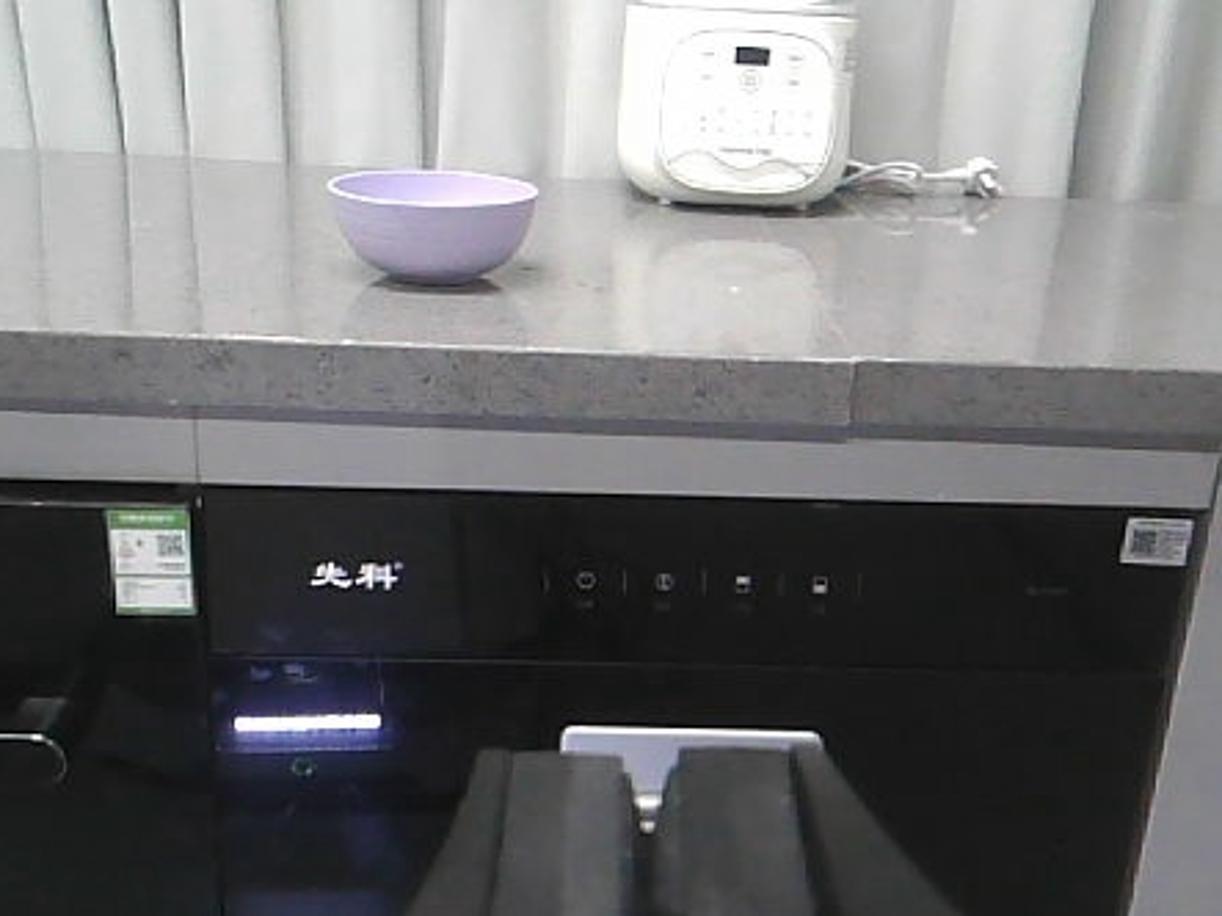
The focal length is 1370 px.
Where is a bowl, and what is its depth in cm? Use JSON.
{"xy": [434, 224], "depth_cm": 83.4}
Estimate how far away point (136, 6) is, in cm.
128.3
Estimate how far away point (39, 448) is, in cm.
77.0
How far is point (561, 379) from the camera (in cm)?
76.1
